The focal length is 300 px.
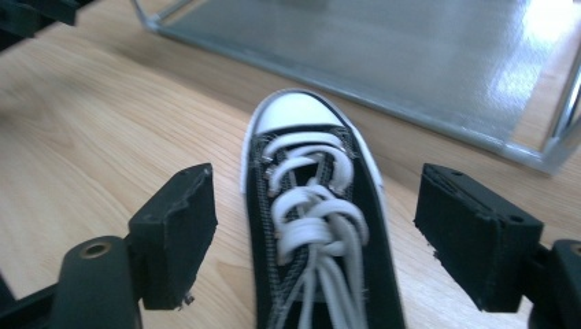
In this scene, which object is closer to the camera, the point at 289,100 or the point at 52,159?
the point at 289,100

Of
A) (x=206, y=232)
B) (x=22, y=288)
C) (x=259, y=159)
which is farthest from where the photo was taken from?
(x=22, y=288)

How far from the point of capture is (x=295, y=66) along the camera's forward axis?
31.2 centimetres

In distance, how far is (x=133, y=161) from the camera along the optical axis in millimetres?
271

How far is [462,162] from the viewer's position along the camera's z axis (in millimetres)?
219

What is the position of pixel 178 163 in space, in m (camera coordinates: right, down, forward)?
(-0.098, 0.000, 0.261)

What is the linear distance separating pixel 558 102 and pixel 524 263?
243mm

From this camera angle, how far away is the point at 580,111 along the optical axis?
0.724ft

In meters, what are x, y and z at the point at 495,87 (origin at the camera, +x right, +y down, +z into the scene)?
(0.176, -0.066, 0.254)

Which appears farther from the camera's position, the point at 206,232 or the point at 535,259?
the point at 206,232

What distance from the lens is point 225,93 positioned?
308 mm

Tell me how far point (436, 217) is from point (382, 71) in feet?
0.756

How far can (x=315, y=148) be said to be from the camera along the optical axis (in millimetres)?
173

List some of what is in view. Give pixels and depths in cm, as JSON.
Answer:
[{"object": "sneaker", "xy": [315, 226], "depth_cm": 11.9}]

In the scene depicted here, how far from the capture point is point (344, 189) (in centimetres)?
16.5

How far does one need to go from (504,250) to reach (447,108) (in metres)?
0.212

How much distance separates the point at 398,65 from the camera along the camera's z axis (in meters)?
0.290

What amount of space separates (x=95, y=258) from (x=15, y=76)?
19.33 inches
